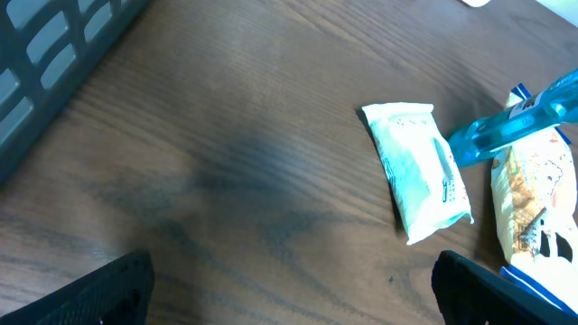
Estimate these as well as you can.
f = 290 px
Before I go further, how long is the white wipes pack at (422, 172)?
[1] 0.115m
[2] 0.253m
1

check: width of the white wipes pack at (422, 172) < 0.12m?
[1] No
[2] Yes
2

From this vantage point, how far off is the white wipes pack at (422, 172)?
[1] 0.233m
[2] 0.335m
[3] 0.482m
1

